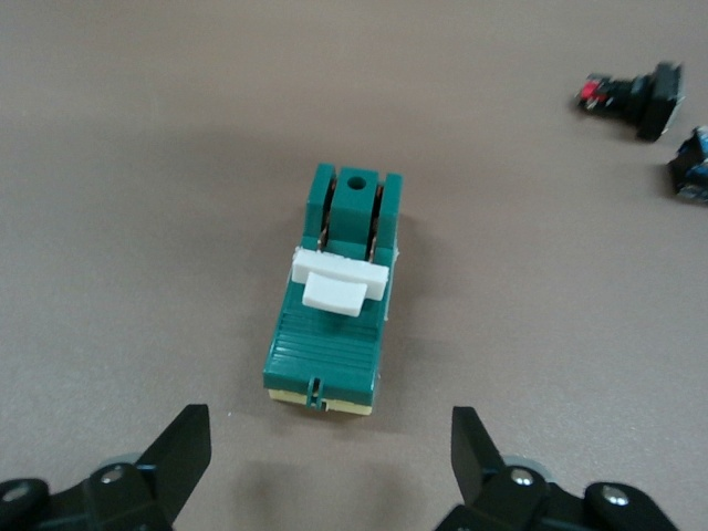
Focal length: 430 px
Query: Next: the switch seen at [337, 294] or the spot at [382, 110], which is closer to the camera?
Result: switch seen at [337, 294]
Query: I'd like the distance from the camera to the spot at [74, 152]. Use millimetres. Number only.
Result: 267
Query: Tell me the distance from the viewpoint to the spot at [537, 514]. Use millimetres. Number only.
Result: 94
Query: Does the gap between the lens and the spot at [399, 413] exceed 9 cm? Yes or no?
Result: yes
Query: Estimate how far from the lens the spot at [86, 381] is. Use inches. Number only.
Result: 7.3
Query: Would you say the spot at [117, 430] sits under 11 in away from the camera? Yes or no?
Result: yes
